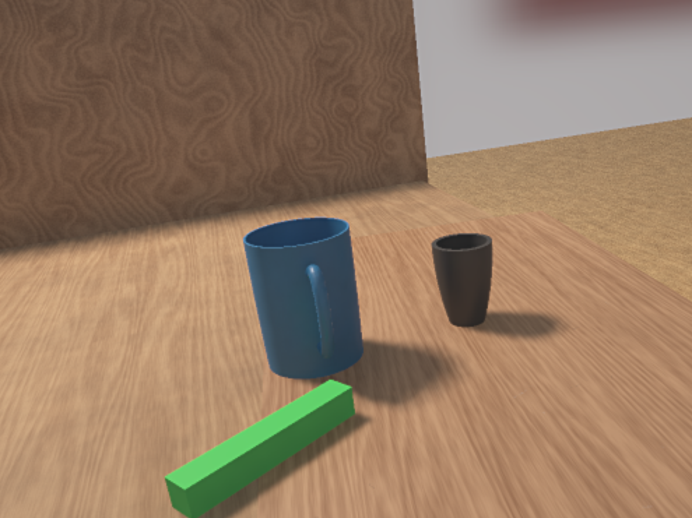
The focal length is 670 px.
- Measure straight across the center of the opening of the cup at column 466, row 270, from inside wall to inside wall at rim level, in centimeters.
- 4 centimetres.
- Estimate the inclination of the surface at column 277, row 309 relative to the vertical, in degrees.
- 1°.
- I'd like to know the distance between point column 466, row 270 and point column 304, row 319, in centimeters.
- 14 centimetres.
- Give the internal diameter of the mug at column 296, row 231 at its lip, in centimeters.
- 8 centimetres.
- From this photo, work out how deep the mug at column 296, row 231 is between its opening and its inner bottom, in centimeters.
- 10 centimetres.
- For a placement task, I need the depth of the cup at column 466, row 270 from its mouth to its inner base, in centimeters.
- 7 centimetres.
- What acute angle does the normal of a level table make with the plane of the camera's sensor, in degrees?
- 17°.
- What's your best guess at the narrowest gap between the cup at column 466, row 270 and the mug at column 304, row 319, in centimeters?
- 7 centimetres.
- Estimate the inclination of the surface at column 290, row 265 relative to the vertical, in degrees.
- 0°.
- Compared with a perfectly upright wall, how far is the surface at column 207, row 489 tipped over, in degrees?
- 0°.
